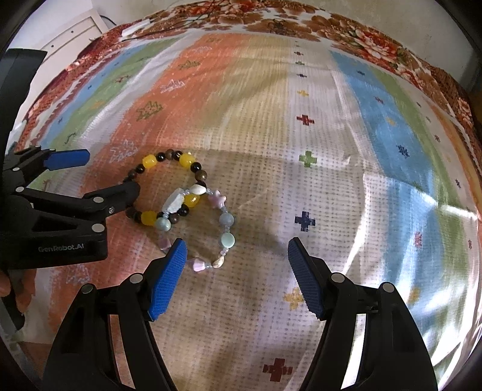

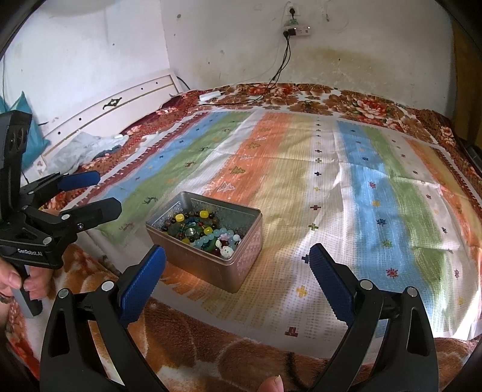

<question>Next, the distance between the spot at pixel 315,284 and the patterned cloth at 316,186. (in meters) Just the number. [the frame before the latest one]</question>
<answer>0.092</answer>
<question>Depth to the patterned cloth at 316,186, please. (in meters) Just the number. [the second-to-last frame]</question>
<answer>0.146</answer>
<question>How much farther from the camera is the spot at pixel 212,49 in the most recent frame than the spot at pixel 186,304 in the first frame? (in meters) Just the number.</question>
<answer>0.878</answer>
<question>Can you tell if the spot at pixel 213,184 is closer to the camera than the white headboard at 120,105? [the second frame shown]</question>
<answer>yep</answer>
